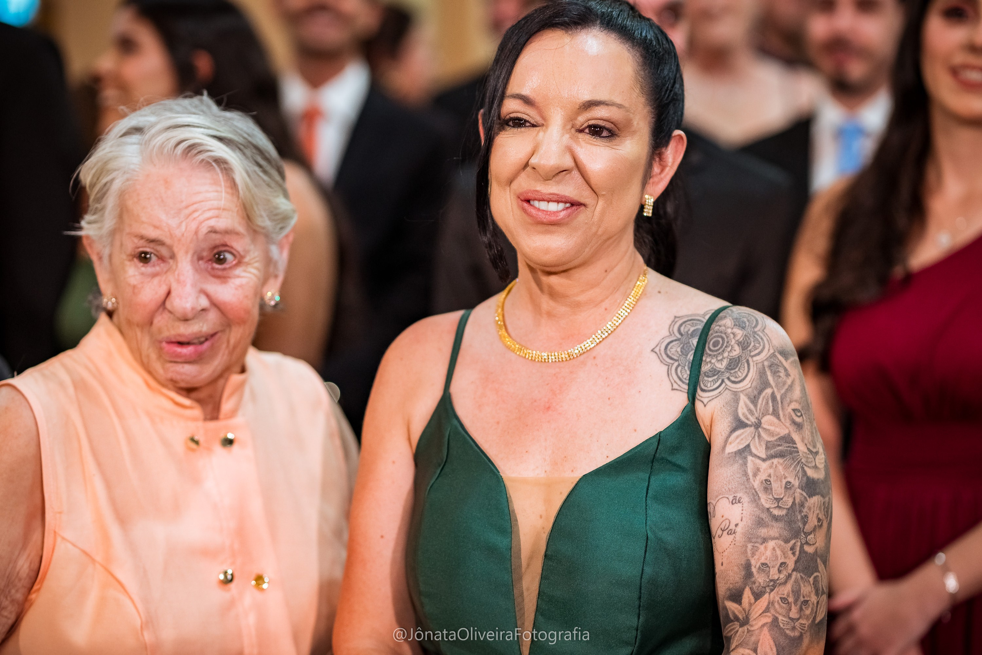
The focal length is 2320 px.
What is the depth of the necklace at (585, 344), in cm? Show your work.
Opposite edges: (495, 311), (640, 295)
True size ≈ 12.0 cm
Size in pixels = sqrt((640 - 495)^2 + (311 - 295)^2) = 146 px
Distance = focal length * true size / size in pixels = 2320 * 12.0 / 146 = 190.7 cm
